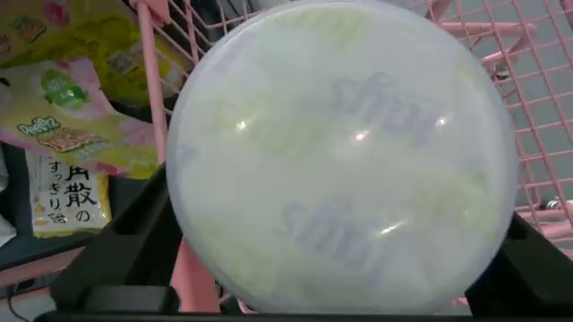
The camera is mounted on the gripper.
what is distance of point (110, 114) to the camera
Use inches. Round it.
Roughly 9 inches from the viewpoint.
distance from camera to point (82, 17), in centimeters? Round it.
Point (82, 17) sits about 27 centimeters away.
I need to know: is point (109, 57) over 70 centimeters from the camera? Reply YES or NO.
NO.
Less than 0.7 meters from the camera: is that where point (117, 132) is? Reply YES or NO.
YES.
